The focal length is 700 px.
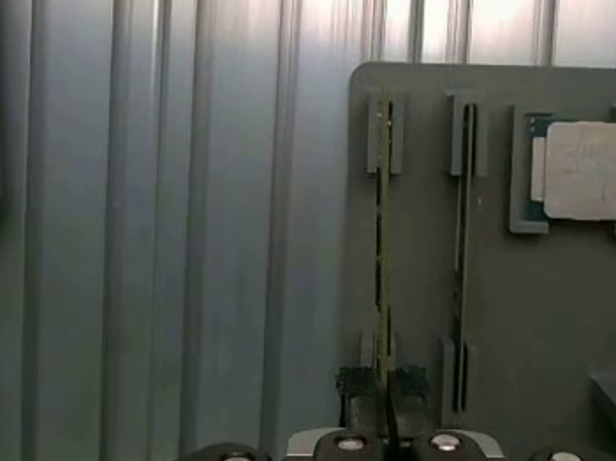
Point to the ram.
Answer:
(382, 243)

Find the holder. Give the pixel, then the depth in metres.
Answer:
[558,331], 0.320 metres

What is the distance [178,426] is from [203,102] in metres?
0.157

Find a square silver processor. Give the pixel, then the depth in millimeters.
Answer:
(592, 171), 296 millimeters

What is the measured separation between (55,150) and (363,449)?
0.271m

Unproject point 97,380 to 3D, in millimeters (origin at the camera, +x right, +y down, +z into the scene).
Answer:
(-102, 73, 351)

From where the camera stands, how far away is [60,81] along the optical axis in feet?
1.089

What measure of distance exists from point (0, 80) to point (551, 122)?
0.844 feet

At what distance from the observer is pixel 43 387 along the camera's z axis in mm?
354

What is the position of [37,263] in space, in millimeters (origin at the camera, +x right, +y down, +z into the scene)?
(-130, 15, 345)

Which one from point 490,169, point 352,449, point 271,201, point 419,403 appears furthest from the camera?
point 271,201

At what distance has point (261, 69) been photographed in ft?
1.061

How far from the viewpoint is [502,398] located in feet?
1.071

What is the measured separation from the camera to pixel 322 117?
1.058 ft

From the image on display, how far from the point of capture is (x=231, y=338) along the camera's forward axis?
341 mm

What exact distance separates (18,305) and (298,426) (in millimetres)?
148

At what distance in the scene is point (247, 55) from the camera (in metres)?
0.323

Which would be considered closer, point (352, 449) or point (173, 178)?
point (352, 449)

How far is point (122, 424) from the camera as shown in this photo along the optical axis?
353 mm

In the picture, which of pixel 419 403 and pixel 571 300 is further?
pixel 571 300
